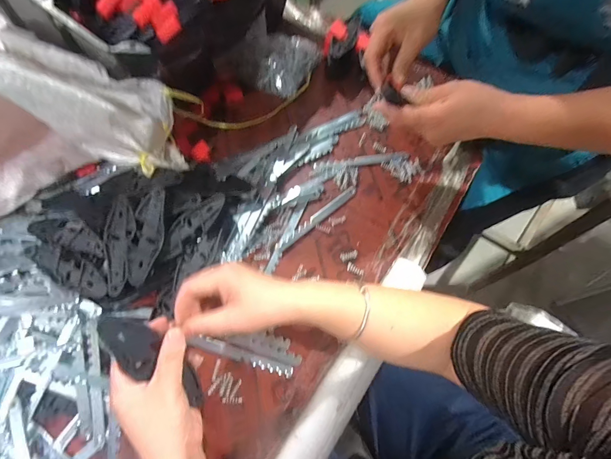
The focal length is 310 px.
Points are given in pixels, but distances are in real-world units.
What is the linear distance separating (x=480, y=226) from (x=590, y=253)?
3.028ft

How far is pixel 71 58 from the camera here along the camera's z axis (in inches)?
17.13

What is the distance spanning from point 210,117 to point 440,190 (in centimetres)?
41.1

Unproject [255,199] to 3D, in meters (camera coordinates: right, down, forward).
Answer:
(-0.072, -0.043, 0.449)

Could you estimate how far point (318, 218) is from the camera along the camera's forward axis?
1.475 ft

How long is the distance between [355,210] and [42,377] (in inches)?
17.06

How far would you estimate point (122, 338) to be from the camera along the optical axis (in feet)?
0.96

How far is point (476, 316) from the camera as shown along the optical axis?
0.32m

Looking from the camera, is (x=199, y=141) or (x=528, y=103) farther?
(x=199, y=141)

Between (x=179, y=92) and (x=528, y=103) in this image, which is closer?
(x=528, y=103)

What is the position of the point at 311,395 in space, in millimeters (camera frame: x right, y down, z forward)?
(7, 186, 354)

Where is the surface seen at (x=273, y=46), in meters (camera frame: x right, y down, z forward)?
(-0.055, -0.312, 0.534)

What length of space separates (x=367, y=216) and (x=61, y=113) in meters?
0.41

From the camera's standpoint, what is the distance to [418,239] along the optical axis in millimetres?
431

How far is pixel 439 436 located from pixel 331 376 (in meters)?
0.21

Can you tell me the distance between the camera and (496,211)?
24.39 inches

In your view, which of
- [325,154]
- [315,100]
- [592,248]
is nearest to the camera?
[325,154]

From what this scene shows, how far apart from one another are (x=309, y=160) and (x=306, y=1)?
0.97 meters

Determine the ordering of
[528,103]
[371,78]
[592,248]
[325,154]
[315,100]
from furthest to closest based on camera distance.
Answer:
[592,248] → [315,100] → [325,154] → [371,78] → [528,103]

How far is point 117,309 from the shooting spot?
1.287ft

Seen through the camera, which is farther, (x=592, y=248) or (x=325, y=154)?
(x=592, y=248)

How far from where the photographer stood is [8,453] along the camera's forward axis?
1.086ft

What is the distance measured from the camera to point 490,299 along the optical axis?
1.12m
